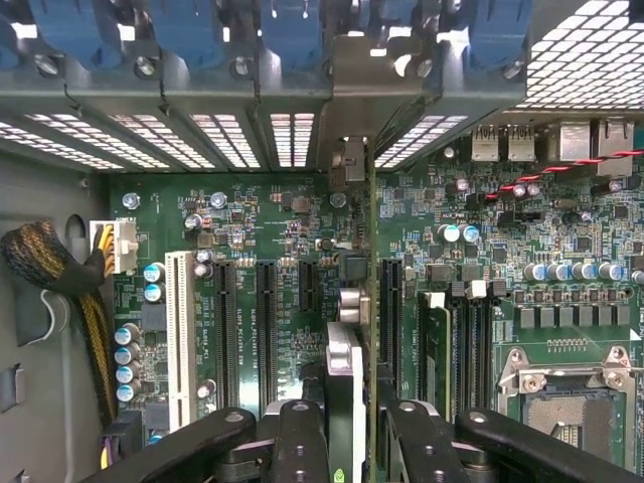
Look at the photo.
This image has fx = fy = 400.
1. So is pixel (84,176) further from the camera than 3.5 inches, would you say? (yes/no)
Yes
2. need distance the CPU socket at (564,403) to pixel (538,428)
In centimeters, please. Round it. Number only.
2
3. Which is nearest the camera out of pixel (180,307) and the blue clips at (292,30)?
blue clips at (292,30)
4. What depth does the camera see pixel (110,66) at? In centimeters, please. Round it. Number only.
8
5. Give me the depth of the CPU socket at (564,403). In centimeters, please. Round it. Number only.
21
